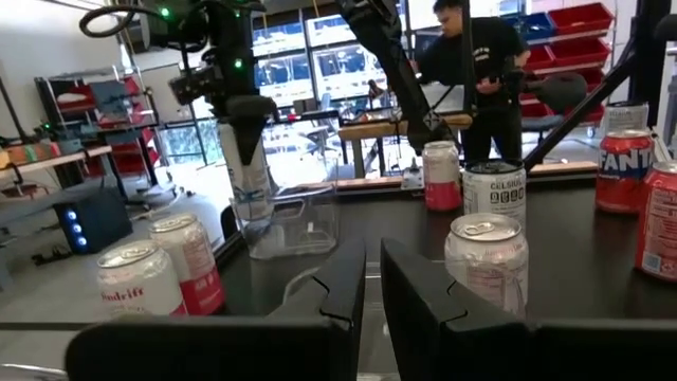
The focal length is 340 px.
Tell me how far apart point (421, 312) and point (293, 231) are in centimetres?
54.2

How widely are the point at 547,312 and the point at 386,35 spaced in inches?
18.75

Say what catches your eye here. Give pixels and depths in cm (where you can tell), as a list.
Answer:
- person [481, 65]
- silver-white soda can [251, 164]: 51.0 cm

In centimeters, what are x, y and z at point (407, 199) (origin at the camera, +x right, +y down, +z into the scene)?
(15.1, 1.2, 78.5)

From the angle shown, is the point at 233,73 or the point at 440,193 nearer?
the point at 233,73

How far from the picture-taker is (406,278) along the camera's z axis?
0.08m

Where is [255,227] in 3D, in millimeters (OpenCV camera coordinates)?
(-137, 52, 546)

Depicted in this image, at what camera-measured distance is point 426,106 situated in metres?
0.67

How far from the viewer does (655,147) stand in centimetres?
54.8

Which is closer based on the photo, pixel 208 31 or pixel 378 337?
pixel 378 337

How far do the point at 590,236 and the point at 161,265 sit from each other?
58.3 cm

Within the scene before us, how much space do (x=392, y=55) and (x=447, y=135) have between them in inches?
8.00

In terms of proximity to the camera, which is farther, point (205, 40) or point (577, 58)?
point (577, 58)

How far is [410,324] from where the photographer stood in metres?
0.07

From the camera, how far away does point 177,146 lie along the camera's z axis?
491.4 centimetres

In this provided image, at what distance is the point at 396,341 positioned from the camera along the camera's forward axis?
0.09 metres

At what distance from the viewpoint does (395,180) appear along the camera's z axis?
2.949 feet

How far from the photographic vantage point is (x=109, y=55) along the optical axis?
509.9 centimetres
